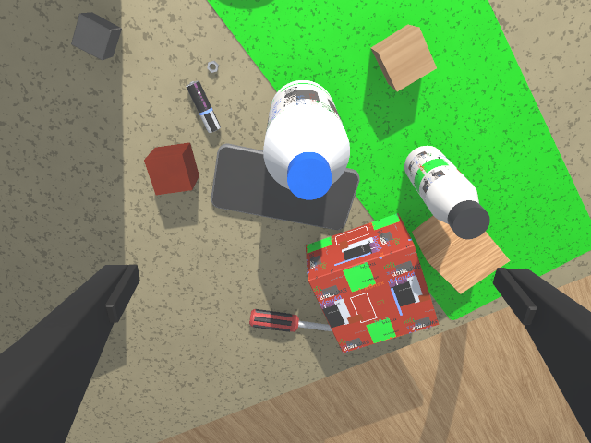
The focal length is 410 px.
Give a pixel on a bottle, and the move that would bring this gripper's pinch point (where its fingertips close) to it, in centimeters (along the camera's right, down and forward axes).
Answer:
[305,140], offset (0.0, -7.1, 17.6)

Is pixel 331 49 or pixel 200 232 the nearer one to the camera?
pixel 331 49

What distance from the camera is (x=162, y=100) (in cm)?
42.2

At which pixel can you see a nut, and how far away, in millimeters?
(210,68), 404 millimeters

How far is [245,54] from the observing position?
1.319 feet

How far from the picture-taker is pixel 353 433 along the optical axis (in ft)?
6.591

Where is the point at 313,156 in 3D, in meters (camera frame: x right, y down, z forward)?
(0.012, -0.043, 0.273)

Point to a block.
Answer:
(172, 168)

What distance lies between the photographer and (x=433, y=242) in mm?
455

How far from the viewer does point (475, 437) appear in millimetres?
2039

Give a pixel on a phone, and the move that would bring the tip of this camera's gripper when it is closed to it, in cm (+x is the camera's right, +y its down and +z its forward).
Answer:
(272, 200), offset (-3.2, -3.8, 35.1)

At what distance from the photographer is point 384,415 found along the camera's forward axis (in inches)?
76.75

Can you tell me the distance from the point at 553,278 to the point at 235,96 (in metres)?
0.458

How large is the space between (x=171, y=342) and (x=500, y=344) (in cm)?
159.0

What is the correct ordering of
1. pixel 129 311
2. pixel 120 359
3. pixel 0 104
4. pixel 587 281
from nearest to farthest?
1. pixel 0 104
2. pixel 129 311
3. pixel 120 359
4. pixel 587 281

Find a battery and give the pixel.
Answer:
[203, 106]

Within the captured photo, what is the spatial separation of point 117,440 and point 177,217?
1.459 feet

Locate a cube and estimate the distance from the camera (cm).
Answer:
(404,57), 36.7 cm

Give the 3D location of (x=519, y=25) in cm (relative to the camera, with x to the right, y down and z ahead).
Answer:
(21.2, -18.6, 39.3)

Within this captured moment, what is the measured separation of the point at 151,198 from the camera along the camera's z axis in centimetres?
47.4

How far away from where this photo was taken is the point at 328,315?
466 mm

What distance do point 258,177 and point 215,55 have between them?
129 millimetres

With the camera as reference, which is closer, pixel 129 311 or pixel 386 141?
pixel 386 141
